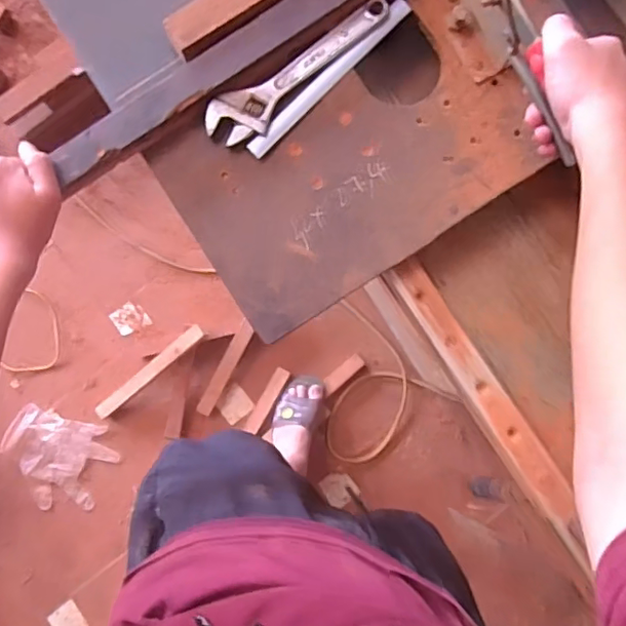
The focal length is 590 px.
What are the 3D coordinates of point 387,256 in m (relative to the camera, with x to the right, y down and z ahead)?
(0.066, -0.051, 0.532)

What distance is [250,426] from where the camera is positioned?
4.398 feet

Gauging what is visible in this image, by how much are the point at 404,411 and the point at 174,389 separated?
20.59 inches

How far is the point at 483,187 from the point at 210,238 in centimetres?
25.0

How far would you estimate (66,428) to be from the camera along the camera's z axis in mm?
1333

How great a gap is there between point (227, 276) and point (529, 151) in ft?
0.960

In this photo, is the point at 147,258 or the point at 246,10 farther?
the point at 147,258

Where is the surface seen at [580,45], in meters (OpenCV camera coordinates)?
(0.190, -0.190, 0.429)

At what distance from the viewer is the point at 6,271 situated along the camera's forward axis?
0.440 m

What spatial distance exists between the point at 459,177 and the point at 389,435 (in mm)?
913

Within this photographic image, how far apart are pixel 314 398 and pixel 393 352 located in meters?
0.207

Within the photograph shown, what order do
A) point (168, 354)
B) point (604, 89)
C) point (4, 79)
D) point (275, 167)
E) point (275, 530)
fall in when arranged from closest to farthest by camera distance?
point (604, 89) → point (275, 530) → point (275, 167) → point (168, 354) → point (4, 79)

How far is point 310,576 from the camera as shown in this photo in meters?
0.449

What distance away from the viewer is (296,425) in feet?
4.218

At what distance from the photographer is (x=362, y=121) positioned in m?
0.541

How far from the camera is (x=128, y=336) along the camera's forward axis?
1363 millimetres

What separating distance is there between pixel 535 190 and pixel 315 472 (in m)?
0.881

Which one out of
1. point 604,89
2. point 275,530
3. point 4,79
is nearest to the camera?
point 604,89

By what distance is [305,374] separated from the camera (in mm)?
1349

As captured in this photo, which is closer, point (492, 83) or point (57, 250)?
point (492, 83)

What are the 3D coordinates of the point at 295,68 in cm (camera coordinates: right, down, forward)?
(-1.7, -22.2, 53.5)

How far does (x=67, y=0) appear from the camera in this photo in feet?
1.792

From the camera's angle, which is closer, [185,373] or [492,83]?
[492,83]
